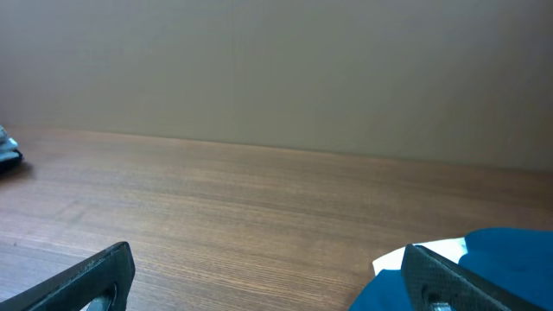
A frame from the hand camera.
**Question:** How far off are the gripper fingertips from the navy cloth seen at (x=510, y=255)?
**Answer:** 14 inches.

